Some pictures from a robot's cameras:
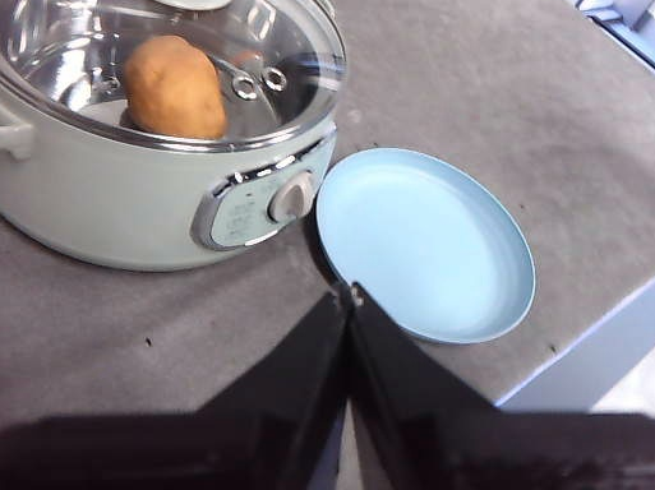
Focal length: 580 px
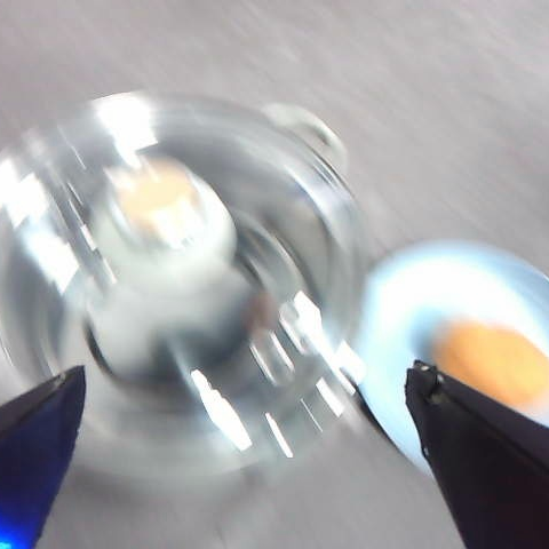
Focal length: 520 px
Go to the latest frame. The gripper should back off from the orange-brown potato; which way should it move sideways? left
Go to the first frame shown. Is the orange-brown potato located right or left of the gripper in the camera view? left
